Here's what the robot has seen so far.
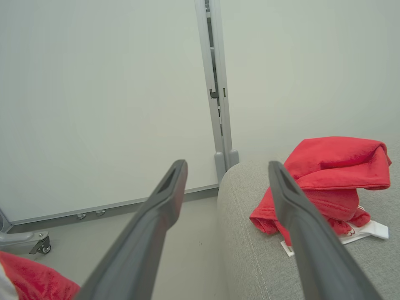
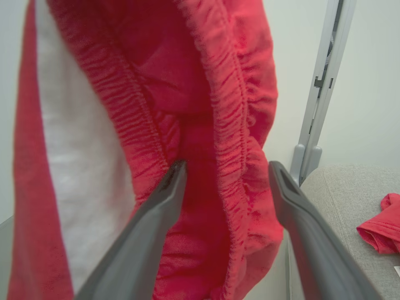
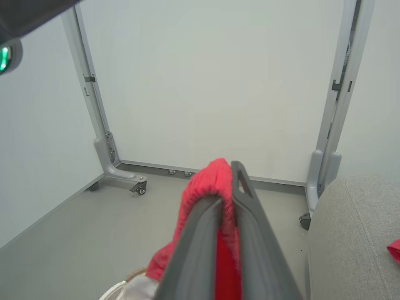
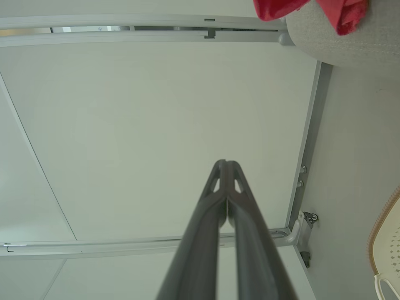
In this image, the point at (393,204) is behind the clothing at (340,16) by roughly 17 centimeters.
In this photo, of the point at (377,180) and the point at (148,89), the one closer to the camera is the point at (377,180).
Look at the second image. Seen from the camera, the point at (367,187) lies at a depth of 36 centimeters.
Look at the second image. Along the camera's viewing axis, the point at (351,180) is 40 centimeters out.
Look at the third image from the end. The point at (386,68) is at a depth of 59 centimeters.
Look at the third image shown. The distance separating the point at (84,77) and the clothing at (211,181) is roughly 97 centimeters.
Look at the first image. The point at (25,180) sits 87 centimeters from the camera.
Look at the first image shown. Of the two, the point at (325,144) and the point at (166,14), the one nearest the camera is the point at (325,144).
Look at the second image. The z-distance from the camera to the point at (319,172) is 47 centimeters.
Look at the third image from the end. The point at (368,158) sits 73 centimeters from the camera.
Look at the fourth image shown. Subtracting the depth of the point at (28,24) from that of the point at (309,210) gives 26 centimeters.
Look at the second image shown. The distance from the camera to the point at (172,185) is 9 centimeters.
